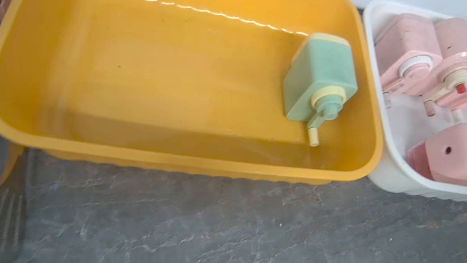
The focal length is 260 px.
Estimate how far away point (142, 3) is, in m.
0.335
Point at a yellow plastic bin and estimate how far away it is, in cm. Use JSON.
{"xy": [151, 34], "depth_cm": 32.6}
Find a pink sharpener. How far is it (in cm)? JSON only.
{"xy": [466, 156], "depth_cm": 27.6}
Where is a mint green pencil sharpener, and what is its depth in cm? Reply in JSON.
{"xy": [320, 84], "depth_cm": 26.4}
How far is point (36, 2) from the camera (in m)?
0.243
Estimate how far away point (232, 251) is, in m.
0.264
